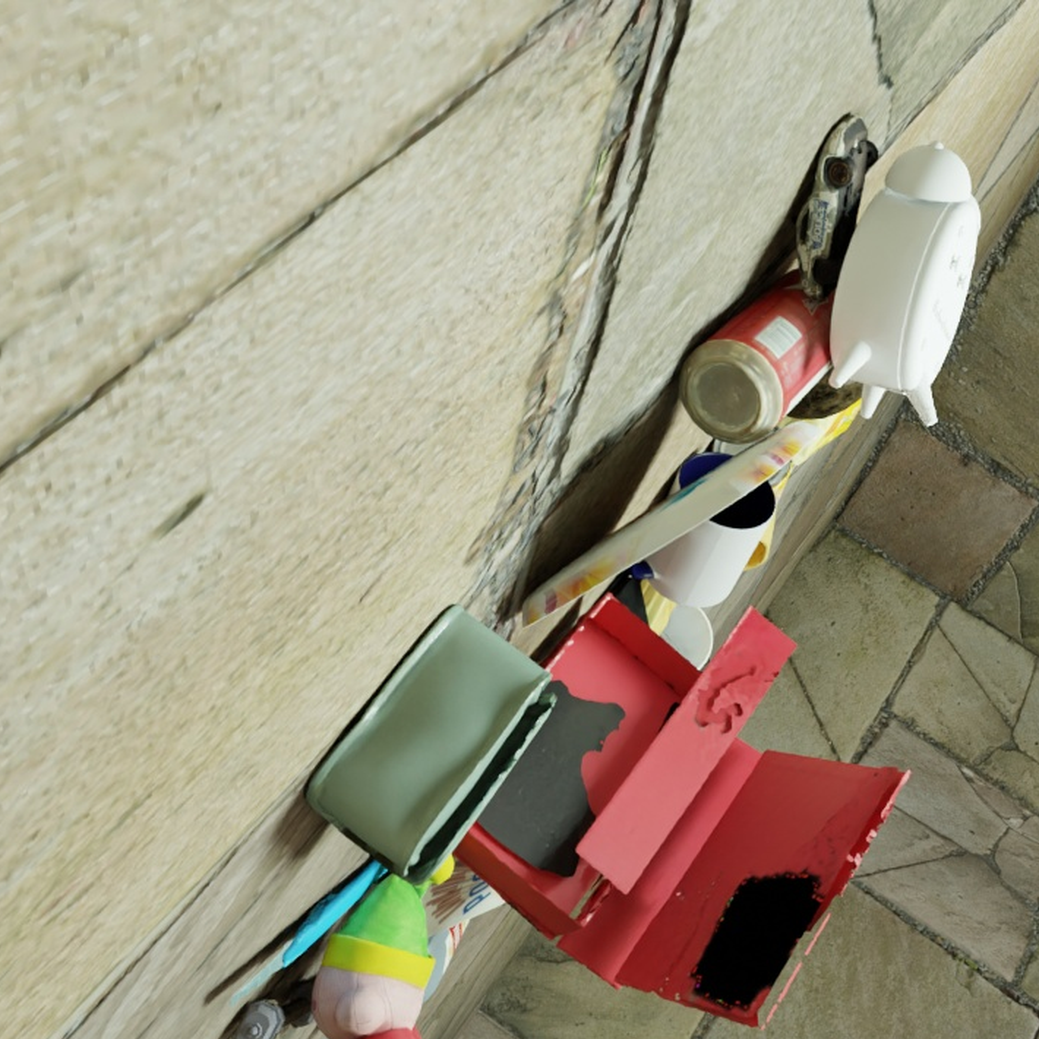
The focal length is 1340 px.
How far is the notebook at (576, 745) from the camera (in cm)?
105.3
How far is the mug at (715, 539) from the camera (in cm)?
102.8
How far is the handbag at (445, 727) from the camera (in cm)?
67.7
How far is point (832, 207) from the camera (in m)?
0.803
